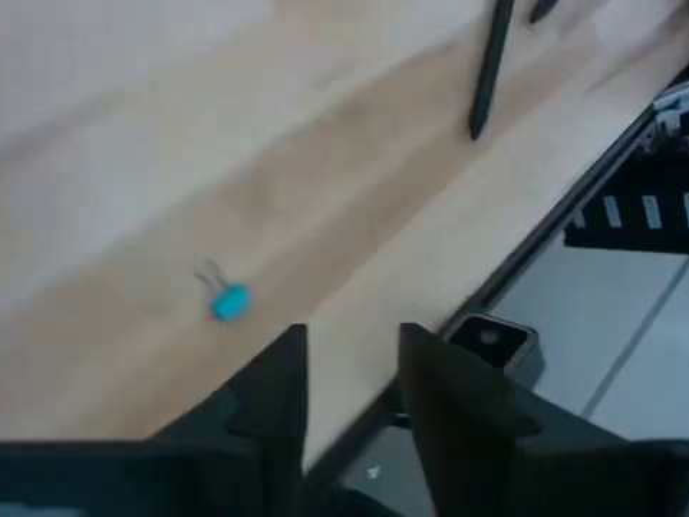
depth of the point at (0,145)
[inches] 5.7
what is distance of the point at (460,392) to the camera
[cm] 7.3
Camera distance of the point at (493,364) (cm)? 23.6
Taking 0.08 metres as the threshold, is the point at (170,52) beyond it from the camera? Yes
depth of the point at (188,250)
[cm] 18.4
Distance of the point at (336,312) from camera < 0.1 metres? No
